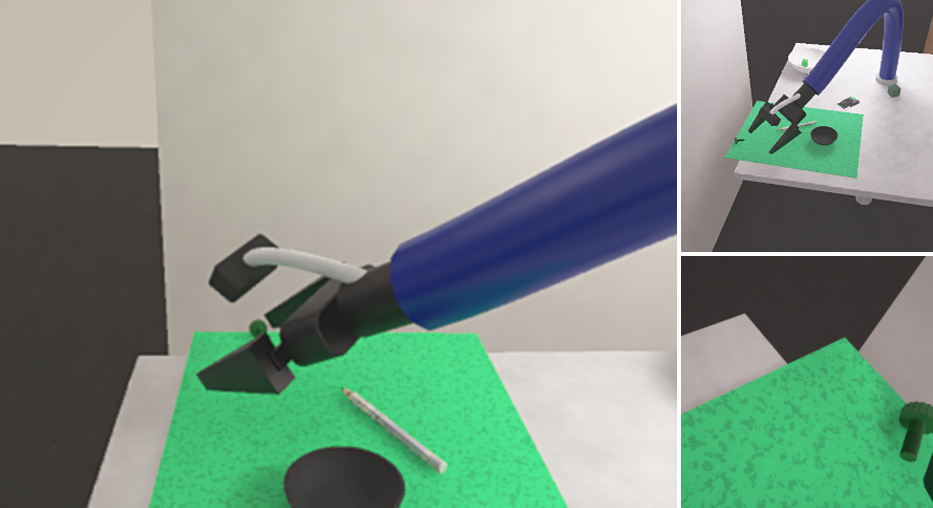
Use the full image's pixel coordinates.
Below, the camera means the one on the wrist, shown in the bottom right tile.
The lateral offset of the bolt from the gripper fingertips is 6.8 cm right.
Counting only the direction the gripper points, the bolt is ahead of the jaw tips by 4.2 cm.
